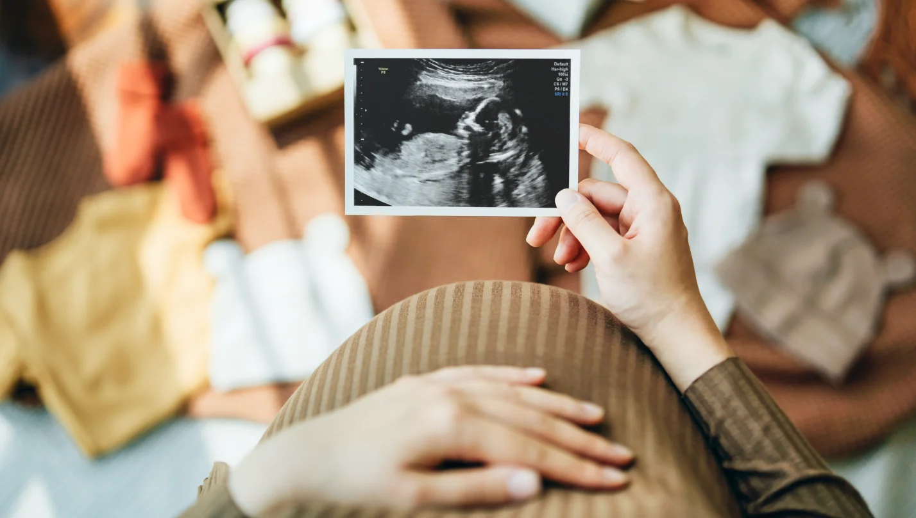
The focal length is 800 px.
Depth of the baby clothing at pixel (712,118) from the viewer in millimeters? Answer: Roughly 821 millimeters
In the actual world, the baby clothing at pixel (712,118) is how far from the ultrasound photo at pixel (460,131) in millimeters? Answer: Roughly 412 millimeters
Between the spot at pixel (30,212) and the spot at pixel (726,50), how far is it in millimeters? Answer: Roughly 741 millimeters
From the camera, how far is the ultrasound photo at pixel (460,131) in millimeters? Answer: Roughly 508 millimeters
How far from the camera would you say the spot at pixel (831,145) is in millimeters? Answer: Roughly 812 millimeters
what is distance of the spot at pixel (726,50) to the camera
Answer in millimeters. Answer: Roughly 847 millimeters
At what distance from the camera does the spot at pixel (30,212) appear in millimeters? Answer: Roughly 807 millimeters
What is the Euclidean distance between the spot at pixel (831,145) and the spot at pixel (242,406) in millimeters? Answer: Roughly 654 millimeters
